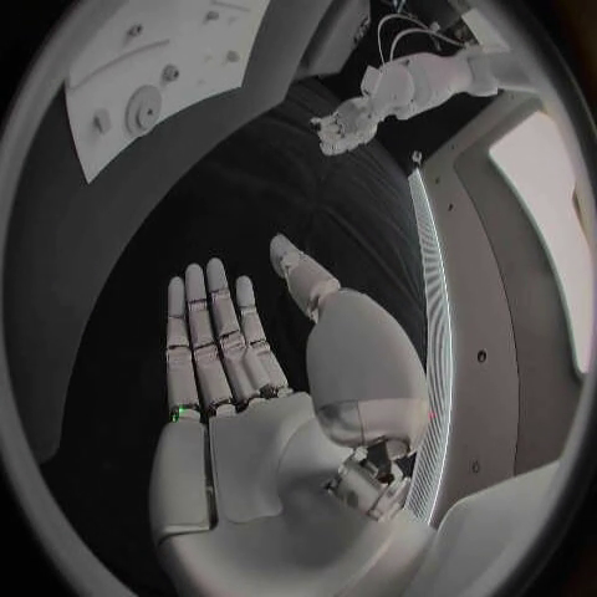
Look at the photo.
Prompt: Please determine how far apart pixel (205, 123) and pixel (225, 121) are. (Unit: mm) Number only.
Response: 92

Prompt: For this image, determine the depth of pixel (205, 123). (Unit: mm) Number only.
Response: 269

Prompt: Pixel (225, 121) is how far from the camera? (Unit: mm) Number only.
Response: 333

